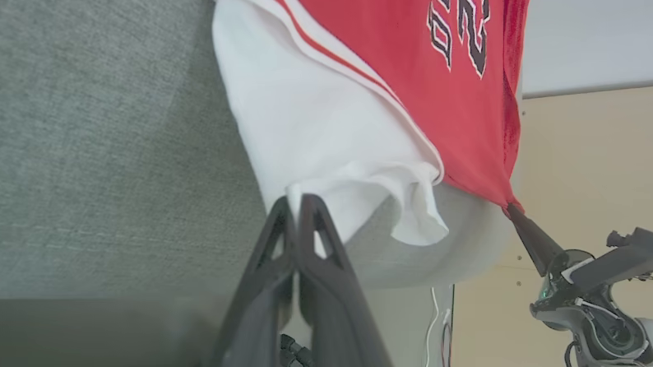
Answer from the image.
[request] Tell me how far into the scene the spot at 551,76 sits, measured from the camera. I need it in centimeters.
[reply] About 124.2 cm.
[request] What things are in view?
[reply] A red and white garment, a grey fabric surface, two robot grippers, a beige panel and a white cable are in view.
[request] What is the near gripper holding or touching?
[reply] It is pinching the edge of the white fabric.
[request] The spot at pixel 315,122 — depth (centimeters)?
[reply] About 14.8 cm.
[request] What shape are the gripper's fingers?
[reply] Long and tapered
